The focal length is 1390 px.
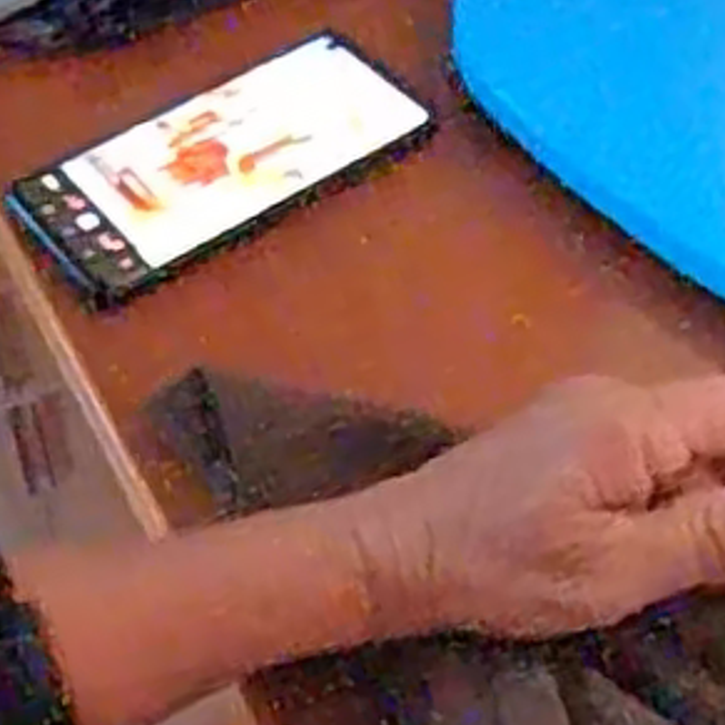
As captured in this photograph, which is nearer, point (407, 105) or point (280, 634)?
point (280, 634)

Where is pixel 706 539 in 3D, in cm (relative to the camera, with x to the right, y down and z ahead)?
(8.4, 4.3, 35.5)

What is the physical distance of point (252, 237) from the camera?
0.511m

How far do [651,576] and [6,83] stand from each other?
0.358 m

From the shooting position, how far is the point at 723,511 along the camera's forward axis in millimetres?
356

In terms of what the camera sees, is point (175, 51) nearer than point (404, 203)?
No

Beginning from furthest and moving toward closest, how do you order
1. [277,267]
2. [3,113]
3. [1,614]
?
[3,113] > [277,267] > [1,614]

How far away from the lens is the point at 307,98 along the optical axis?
1.794 ft

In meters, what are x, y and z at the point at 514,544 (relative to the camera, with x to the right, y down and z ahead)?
(0.037, 0.045, 0.356)

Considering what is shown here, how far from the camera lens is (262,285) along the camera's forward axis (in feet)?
1.661

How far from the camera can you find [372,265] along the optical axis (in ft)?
1.697

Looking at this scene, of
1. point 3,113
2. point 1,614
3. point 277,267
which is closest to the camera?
point 1,614

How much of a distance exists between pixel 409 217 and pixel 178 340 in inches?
3.98

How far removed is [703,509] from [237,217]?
222mm

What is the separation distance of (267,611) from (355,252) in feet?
0.613

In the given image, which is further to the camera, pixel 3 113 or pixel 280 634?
pixel 3 113

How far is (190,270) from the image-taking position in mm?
499

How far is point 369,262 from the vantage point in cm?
51.7

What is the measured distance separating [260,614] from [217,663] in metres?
0.018

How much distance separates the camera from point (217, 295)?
1.644 feet

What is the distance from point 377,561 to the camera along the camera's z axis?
0.363m

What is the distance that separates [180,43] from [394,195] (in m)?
0.132

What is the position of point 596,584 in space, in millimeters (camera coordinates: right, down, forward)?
(57, 54, 355)
